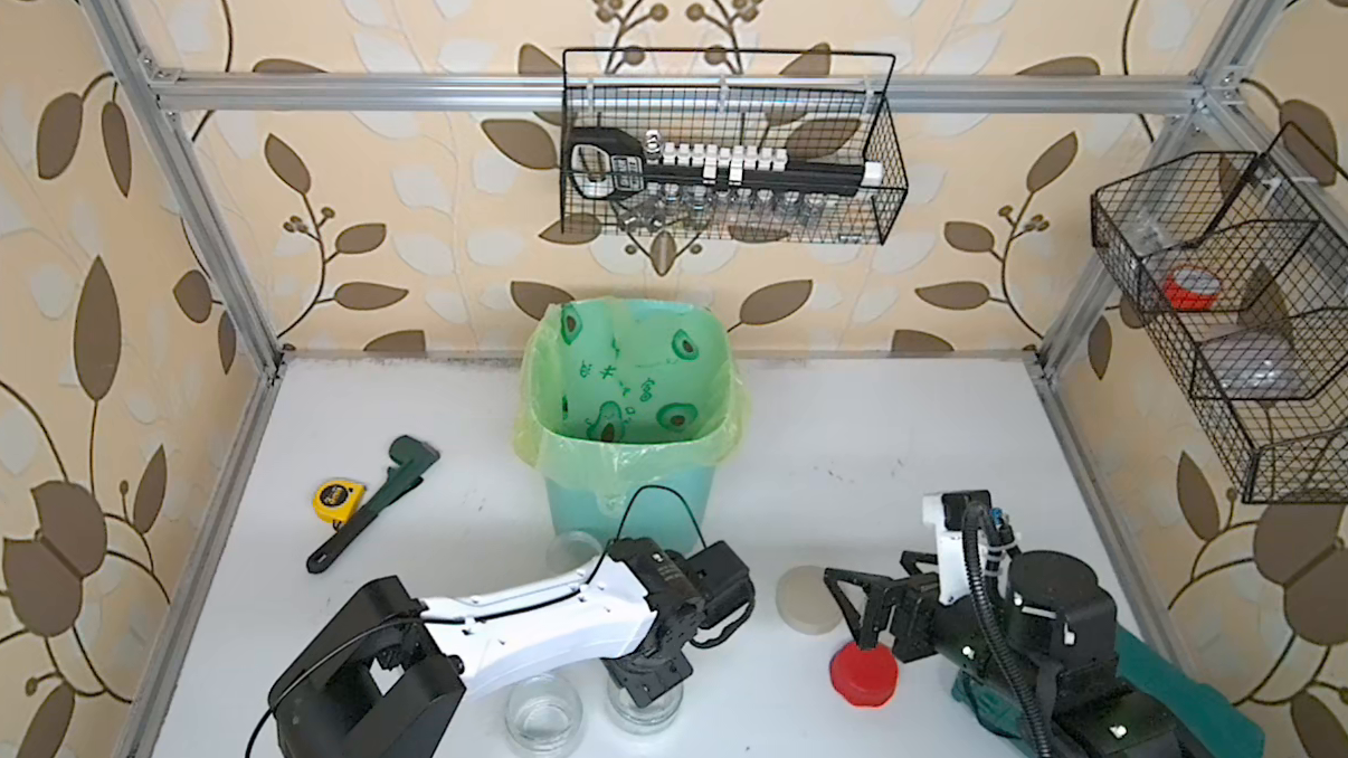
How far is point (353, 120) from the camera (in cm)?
97.4
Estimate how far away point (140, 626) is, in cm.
95.9
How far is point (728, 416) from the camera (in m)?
0.818
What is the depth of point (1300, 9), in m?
0.823
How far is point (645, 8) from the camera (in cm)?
87.4
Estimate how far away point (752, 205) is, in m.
0.898
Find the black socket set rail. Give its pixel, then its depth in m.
(617, 161), 0.841 m
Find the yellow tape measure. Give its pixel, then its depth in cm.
(334, 500), 103.7 cm
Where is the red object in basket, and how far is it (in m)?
(1183, 299), 0.822 m
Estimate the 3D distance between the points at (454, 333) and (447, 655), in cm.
81.4
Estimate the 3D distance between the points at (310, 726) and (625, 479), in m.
0.393
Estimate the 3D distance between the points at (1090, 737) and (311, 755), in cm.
49.5
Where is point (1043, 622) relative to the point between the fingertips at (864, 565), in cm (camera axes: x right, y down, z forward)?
6.1, 0.8, -20.2
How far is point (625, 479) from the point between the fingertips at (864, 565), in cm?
23.9
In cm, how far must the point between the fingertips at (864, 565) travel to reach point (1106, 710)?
24.2
